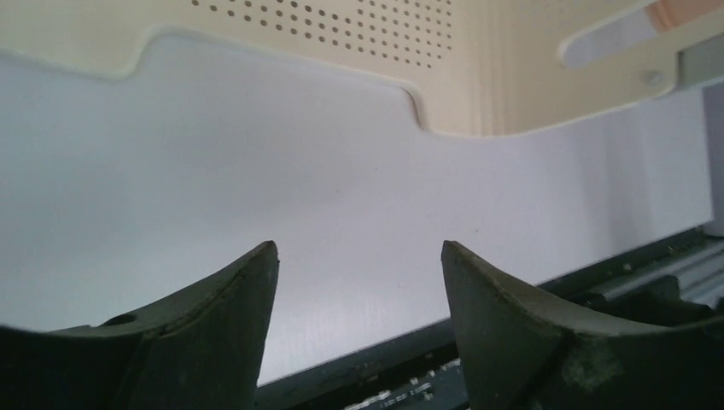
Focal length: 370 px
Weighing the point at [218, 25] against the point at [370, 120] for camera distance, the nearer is the point at [218, 25].
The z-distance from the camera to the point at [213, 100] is 232 mm.
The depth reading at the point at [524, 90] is 311 mm.
